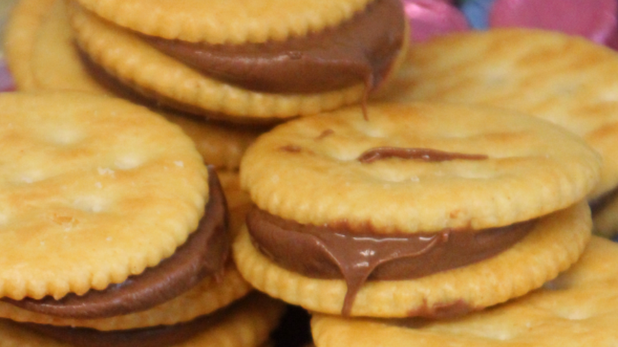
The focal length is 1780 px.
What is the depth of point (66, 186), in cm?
21.0
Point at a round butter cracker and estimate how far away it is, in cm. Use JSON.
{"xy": [412, 181], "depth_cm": 20.8}
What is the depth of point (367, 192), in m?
0.20
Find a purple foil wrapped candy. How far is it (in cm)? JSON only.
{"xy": [566, 5], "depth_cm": 29.3}
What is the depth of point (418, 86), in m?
0.24
